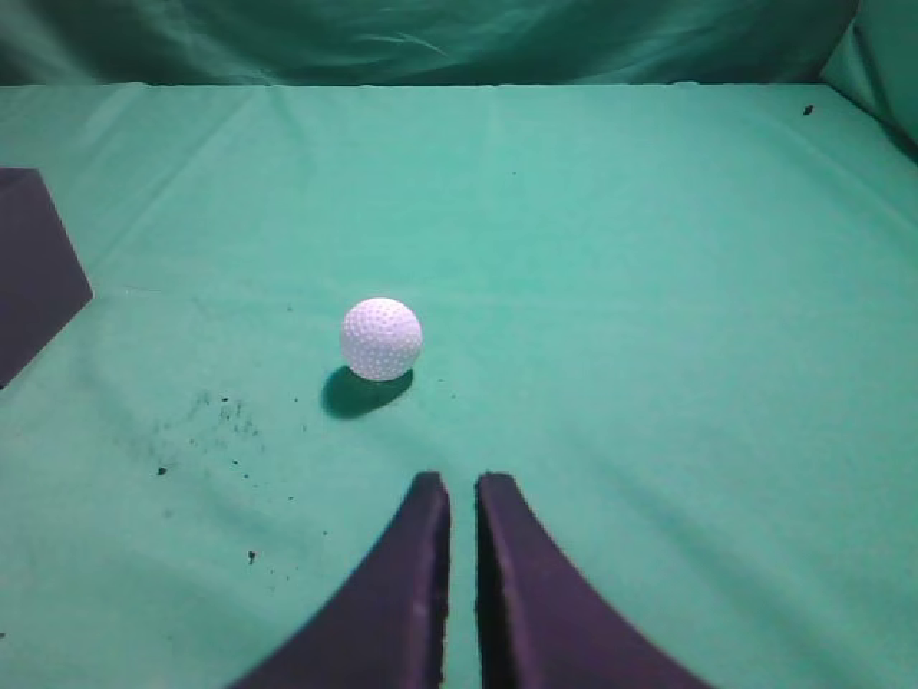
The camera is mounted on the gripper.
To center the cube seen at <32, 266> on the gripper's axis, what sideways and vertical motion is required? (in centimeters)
The sideways and vertical offset from the gripper's axis to the cube seen at <32, 266> is 21.2 cm to the left and 5.3 cm down.

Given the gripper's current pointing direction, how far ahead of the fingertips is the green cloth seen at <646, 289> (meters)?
The green cloth seen at <646, 289> is 0.261 m ahead.

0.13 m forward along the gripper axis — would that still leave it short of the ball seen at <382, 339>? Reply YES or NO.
YES

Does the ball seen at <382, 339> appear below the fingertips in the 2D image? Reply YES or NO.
NO.

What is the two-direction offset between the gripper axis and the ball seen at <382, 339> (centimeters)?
To line the gripper up with the ball seen at <382, 339> in its own frame, it should move 3.0 cm to the left and 6.6 cm down.

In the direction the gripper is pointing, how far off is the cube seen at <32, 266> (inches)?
9.8 in.

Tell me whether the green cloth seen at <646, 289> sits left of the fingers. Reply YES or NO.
NO

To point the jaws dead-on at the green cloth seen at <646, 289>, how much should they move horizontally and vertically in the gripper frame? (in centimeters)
In the gripper's own frame, pointing the fingers straight at the green cloth seen at <646, 289> calls for a shift of 11.1 cm to the right and 7.4 cm down.

